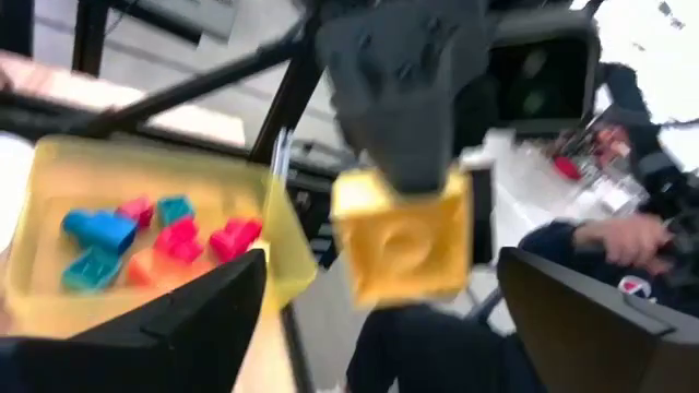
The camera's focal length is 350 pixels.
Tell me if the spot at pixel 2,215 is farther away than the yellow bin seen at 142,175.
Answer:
No.
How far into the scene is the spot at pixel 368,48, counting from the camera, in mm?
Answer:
About 120 mm from the camera.
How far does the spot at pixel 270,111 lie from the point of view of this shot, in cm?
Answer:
Roughly 49 cm from the viewpoint.
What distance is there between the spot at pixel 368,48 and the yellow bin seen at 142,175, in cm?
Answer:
40 cm
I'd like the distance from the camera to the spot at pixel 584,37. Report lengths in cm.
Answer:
About 14 cm.
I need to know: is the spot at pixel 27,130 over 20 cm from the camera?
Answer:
Yes.
